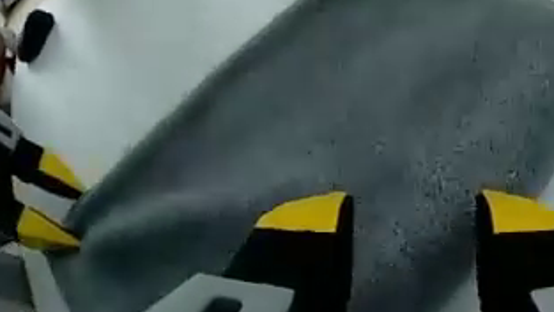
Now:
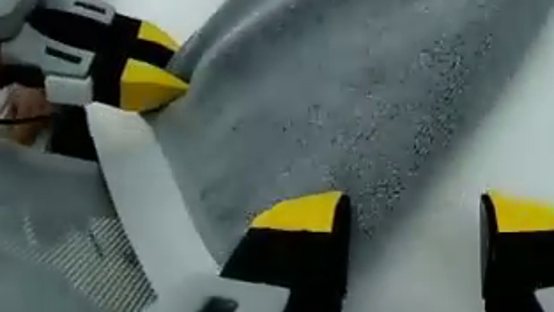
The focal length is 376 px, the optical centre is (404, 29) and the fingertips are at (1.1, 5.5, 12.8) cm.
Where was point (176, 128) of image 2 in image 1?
[73, 292]
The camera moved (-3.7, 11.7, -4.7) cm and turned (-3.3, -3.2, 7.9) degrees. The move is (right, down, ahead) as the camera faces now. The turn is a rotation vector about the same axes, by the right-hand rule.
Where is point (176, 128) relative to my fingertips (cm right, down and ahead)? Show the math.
Same point in image 1: (73, 292)
Lens distortion: too large to triangulate
Depth ≈ 18.1 cm
Right of the camera ≈ -13.1 cm
Down from the camera ≈ 5.7 cm
From the fingertips = (right, down, depth) - fingertips = (-13.1, 5.7, 18.1) - (1.1, 5.5, 12.8) = (-14.2, 0.2, 5.3) cm
Would the fingertips close on that exact spot? no
